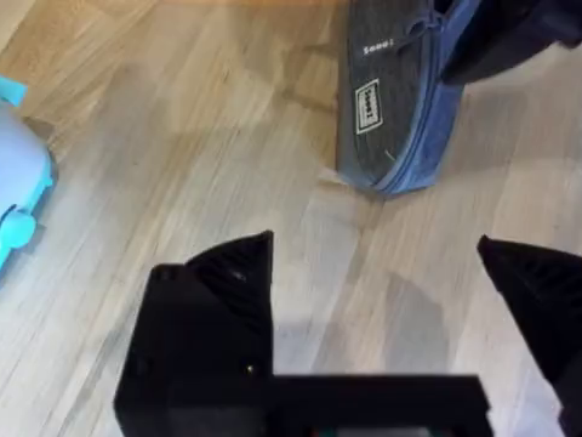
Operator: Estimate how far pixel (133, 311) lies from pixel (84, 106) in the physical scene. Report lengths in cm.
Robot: Estimated: 16.6cm.
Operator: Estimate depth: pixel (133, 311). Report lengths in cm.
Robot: I'd estimate 30.5cm.
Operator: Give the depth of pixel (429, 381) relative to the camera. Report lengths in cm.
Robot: 10.7cm.
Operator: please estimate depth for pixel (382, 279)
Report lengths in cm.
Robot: I'd say 32.5cm.
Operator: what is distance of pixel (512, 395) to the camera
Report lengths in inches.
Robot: 12.3in or so.
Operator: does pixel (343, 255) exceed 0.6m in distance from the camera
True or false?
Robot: false
